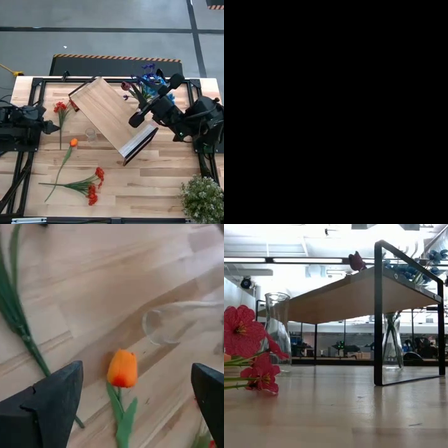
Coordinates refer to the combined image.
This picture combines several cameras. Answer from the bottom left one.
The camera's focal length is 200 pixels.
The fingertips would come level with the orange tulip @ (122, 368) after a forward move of 111 mm.
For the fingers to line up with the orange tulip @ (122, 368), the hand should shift 11 mm left.
